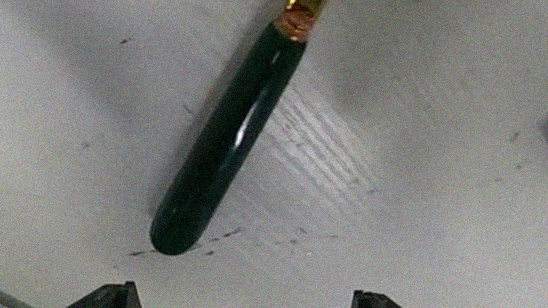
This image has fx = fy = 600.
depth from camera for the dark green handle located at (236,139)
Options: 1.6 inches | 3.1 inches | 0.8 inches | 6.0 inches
6.0 inches

